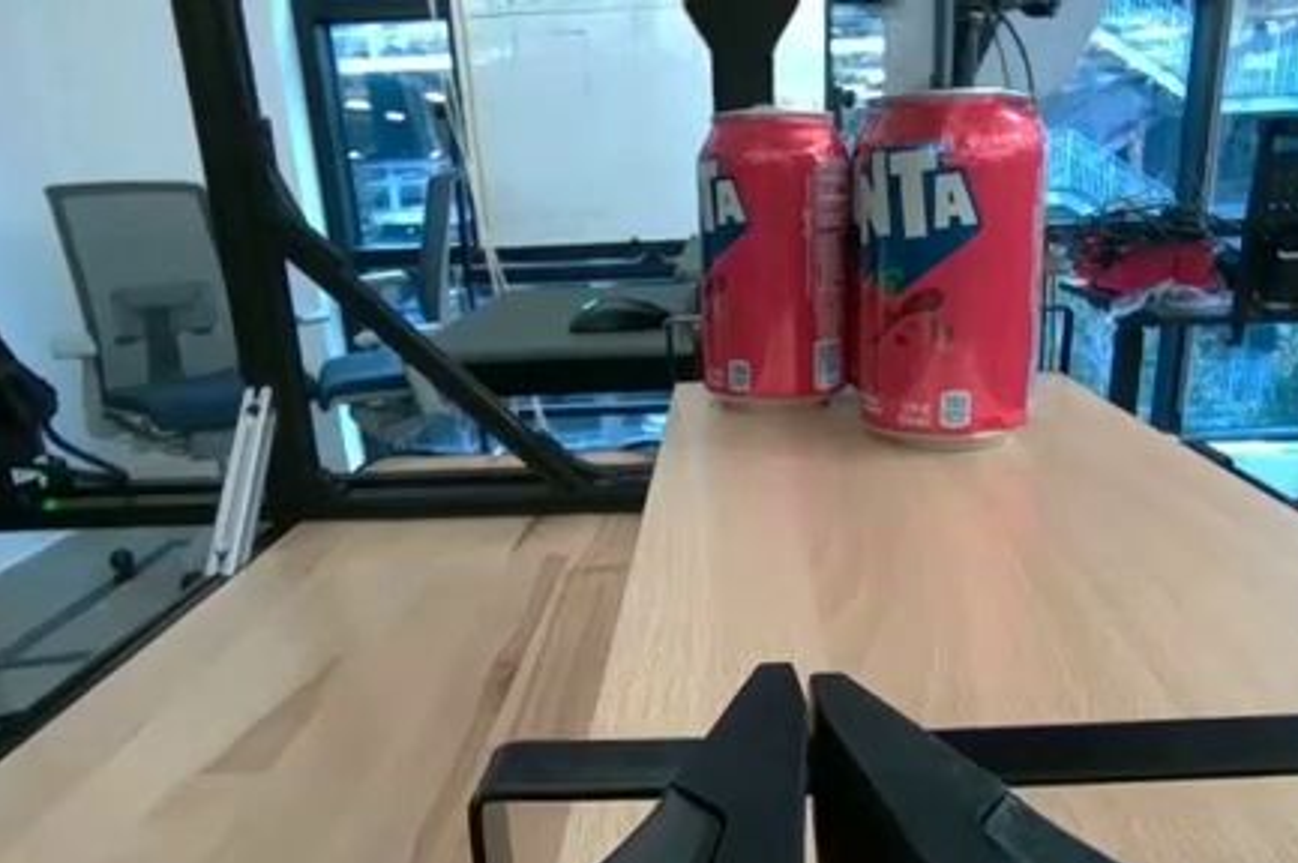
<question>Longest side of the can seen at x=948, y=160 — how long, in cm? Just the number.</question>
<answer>11.9</answer>
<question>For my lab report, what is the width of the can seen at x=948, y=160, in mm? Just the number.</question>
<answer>64</answer>
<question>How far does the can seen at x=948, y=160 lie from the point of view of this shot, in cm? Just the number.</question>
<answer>32.1</answer>
